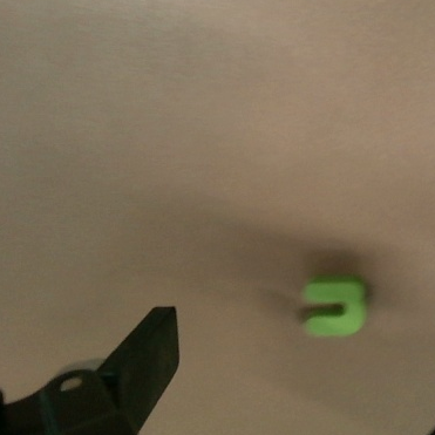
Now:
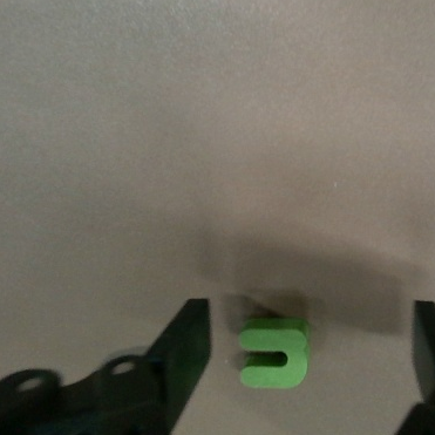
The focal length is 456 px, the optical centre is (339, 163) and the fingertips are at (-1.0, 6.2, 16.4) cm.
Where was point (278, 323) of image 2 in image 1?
[337, 277]
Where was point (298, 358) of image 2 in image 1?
[357, 307]
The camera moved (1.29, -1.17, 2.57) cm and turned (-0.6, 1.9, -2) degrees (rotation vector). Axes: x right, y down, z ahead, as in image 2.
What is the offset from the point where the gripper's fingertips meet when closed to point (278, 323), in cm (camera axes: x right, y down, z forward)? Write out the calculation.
Match in image 1: (337, 277)
Lens distortion: small
Without the rotation = (337, 277) rotated by (0.6, -1.9, 2) degrees = (318, 272)
Disparity in y = 272 - 323 = -51 px
Pixels from centre = 272 - 163 = 109 px
Depth = (focal length × move down - pixels from centre × move ahead) / disparity = (456 × (-1.17) - 109 × 2.57) / (-51) = (-533.52 - 280.13) / (-51) = -813.65 / (-51) = 16.0 cm
Right of the camera = (x - centre x) × depth / focal length = (278 - 339) × 16.0 / 456 = -2.1 cm
Down from the camera = (y - centre y) × depth / focal length = (323 - 163) × 16.0 / 456 = 5.6 cm
Offset = (right, down, depth) - fingertips = (-2.1, 5.6, 16.0) - (-1.0, 6.2, 16.4) = (-1.1, -0.6, -0.4) cm
Would the fingertips close on that exact spot? yes
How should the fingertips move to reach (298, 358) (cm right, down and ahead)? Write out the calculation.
Match in image 1: (357, 307)
Lens distortion: small
Without the rotation = (357, 307) rotated by (0.6, -1.9, 2) degrees = (337, 302)
Disparity in y = 302 - 358 = -56 px
Pixels from centre = 302 - 163 = 139 px
Depth = (focal length × move down - pixels from centre × move ahead) / disparity = (456 × (-1.17) - 139 × 2.57) / (-56) = (-533.52 - 357.23) / (-56) = -890.75 / (-56) = 15.9 cm
Right of the camera = (x - centre x) × depth / focal length = (298 - 339) × 15.9 / 456 = -1.4 cm
Down from the camera = (y - centre y) × depth / focal length = (358 - 163) × 15.9 / 456 = 6.8 cm
Offset = (right, down, depth) - fingertips = (-1.4, 6.8, 15.9) - (-1.0, 6.2, 16.4) = (-0.4, 0.6, -0.5) cm
Would the fingertips close on that exact spot? yes
